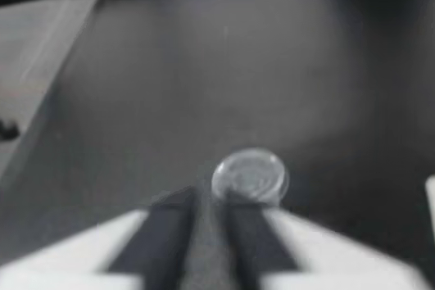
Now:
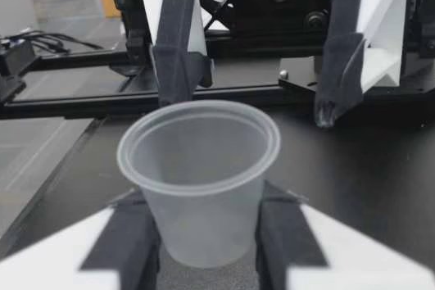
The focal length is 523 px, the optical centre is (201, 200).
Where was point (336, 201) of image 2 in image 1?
[344, 52]
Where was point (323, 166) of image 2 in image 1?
[331, 18]
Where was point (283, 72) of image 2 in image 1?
out of view
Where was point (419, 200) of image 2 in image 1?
[426, 42]
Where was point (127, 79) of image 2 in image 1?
out of view
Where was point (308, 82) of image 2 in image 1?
out of view
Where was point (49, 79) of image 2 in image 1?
out of view
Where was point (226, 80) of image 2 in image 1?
out of view
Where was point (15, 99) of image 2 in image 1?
out of view
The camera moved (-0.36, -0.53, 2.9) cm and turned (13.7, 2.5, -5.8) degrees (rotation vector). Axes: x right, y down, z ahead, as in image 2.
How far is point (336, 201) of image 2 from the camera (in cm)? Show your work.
Match in image 1: (344, 52)
Lens distortion: small
Corrected for the turn = (344, 52) rotated by (-13.7, -2.5, 5.8) degrees = (323, 195)
Shift in x = 323 - 336 = -13 px
Pixels from centre = 323 - 201 = 122 px
Depth = (focal length * move right - pixels from centre * move ahead) / shift = (523 * (-0.36) - 122 * 2.9) / (-13) = (-188.28 - 353.8) / (-13) = -542.08 / (-13) = 41.7 cm
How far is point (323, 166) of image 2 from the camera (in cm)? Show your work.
Match in image 1: (331, 18)
Lens distortion: small
Corrected for the turn = (331, 18) rotated by (-13.7, -2.5, 5.8) degrees = (312, 163)
Shift in x = 312 - 323 = -11 px
Pixels from centre = 312 - 201 = 111 px
Depth = (focal length * move right - pixels from centre * move ahead) / shift = (523 * (-0.36) - 111 * 2.9) / (-11) = (-188.28 - 321.9) / (-11) = -510.18 / (-11) = 46.4 cm
